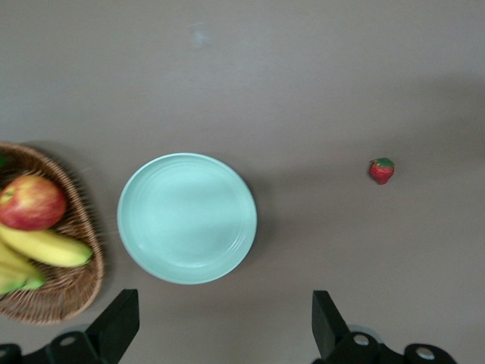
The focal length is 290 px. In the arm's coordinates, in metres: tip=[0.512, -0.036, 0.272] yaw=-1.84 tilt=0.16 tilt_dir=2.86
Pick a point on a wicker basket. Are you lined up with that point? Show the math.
Wicker basket: pixel (54, 296)
Spot straight below the gripper: (237, 185)
Gap right in the image ~ -0.296 m
Gap up in the image ~ -0.177 m
Image right, in the arm's axes = (cos(yaw), sin(yaw)) = (cos(-1.84), sin(-1.84)) = (-0.266, -0.964)
Image up, in the arm's axes = (-sin(yaw), cos(yaw)) = (0.964, -0.266)
Move = gap right * image right + gap up * image up = -0.296 * (-0.266, -0.964) + (-0.177) * (0.964, -0.266) = (-0.092, 0.332) m
Goal = tip + move = (0.512, -0.036) + (-0.092, 0.332) = (0.420, 0.296) m
Distance to move = sqrt((-0.092)**2 + 0.332**2) = 0.345 m
Lined up (within 0.02 m)? 0.345 >= 0.02, so no
